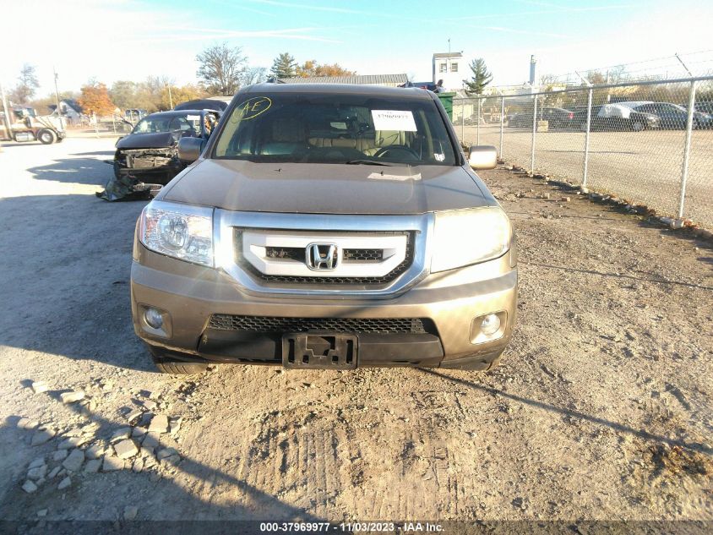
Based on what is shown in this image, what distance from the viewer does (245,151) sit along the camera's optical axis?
3863 millimetres

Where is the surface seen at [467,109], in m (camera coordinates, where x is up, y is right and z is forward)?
(7.88, 5.54, 26.89)

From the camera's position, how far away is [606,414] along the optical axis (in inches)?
118

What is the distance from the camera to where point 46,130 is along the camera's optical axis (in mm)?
32111

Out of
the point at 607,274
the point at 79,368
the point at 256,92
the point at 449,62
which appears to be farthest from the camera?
the point at 449,62

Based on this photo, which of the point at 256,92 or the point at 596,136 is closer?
the point at 256,92

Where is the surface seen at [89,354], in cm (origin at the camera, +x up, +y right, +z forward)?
(-59, -181, 367)

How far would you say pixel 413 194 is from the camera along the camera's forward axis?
2936 millimetres

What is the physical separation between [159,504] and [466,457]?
1418mm

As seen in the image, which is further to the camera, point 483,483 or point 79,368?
point 79,368

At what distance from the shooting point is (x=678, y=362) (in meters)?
3.57

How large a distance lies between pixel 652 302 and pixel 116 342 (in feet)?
14.2

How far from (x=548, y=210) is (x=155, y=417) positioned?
297 inches

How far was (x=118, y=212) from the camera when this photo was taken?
8880 mm

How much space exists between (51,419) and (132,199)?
8021 millimetres

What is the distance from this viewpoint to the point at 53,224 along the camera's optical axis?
26.3 feet

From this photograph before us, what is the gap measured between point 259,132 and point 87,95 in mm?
68594

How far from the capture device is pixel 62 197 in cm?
1057

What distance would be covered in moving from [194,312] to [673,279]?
467cm

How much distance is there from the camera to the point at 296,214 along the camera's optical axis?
266cm

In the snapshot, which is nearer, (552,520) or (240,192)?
(552,520)

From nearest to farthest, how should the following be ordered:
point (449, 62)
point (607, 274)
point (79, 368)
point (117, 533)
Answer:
1. point (117, 533)
2. point (79, 368)
3. point (607, 274)
4. point (449, 62)

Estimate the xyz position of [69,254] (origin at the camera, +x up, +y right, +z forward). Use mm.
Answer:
(147, -3328, 6251)
